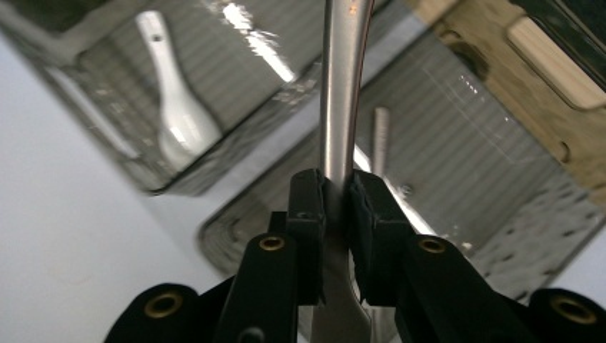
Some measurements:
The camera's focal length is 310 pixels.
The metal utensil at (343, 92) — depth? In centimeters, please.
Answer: 8.0
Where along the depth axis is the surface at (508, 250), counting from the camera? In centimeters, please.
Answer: 21.8
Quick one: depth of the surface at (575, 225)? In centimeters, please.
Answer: 19.1
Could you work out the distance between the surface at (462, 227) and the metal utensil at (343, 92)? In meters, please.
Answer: 0.212
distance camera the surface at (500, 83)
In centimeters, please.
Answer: 25.8
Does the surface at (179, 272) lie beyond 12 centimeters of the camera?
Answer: Yes.
